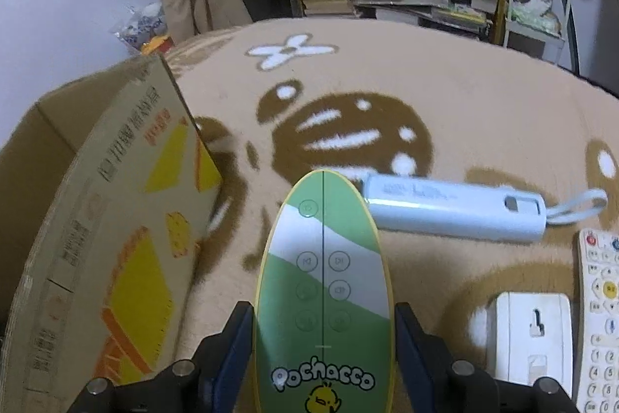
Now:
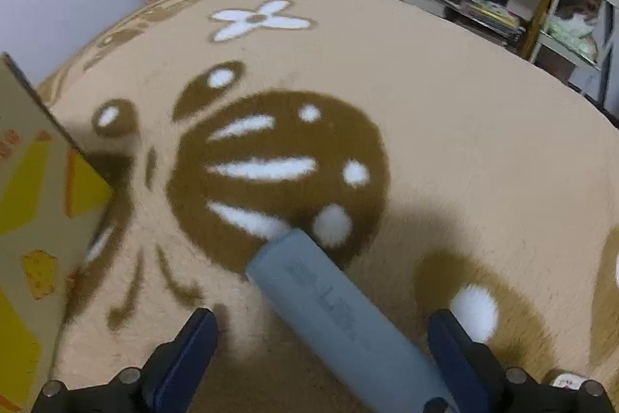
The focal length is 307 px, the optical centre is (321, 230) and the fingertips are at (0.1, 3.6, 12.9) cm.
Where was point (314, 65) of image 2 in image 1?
[351, 75]
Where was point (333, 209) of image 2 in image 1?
[400, 155]
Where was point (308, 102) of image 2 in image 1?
[359, 98]
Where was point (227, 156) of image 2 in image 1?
[316, 137]
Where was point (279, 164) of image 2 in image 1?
[355, 136]
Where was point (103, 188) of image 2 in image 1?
[217, 174]
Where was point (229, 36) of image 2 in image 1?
[273, 65]
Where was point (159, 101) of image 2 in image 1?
[240, 113]
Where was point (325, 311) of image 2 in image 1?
[421, 197]
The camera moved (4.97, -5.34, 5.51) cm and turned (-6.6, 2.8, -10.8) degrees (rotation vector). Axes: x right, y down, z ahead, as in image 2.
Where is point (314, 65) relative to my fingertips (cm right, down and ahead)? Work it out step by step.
In image 1: (351, 75)
Lens distortion: too large to triangulate
Depth by eye ≈ 18.3 cm
Right of the camera ≈ -0.4 cm
Down from the camera ≈ -11.0 cm
Offset = (right, down, depth) - fingertips = (-0.4, -11.0, 18.3) - (0.1, 3.6, 12.9) = (-0.5, -14.6, 5.4) cm
If I closed now, would that point be between the fingertips? no
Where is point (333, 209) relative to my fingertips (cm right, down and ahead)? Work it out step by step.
In image 1: (400, 155)
Lens distortion: small
Without the rotation = (400, 155) rotated by (6.6, -2.8, 10.8) degrees = (403, 133)
Shift in y = 133 - 209 = -76 px
Pixels from centre = 133 - 230 = -97 px
Depth = (focal length × move down - pixels from centre × move ahead) / shift = (307 × (-5.34) - (-97) × 5.51) / (-76) = (-1639.38 - (-534.47)) / (-76) = -1104.91 / (-76) = 14.5 cm
Right of the camera = (x - centre x) × depth / focal length = (333 - 321) × 14.5 / 307 = 0.6 cm
Down from the camera = (y - centre y) × depth / focal length = (209 - 230) × 14.5 / 307 = -1.0 cm
Offset = (right, down, depth) - fingertips = (0.6, -1.0, 14.5) - (0.1, 3.6, 12.9) = (0.5, -4.6, 1.6) cm
If I closed now, would that point be between the fingertips? no
